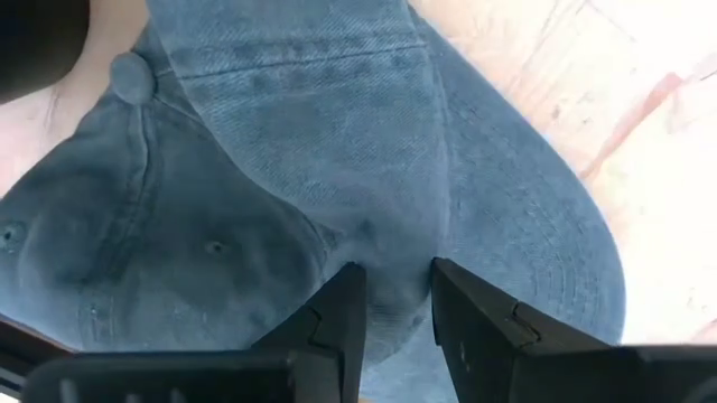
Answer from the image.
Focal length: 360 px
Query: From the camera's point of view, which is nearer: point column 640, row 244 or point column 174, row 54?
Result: point column 174, row 54
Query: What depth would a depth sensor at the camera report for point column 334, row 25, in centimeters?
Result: 9.1
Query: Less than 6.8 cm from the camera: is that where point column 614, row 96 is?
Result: no
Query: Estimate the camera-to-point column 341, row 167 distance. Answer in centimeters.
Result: 9.7
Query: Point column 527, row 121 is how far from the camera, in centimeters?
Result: 11.8
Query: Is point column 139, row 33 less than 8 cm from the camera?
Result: no
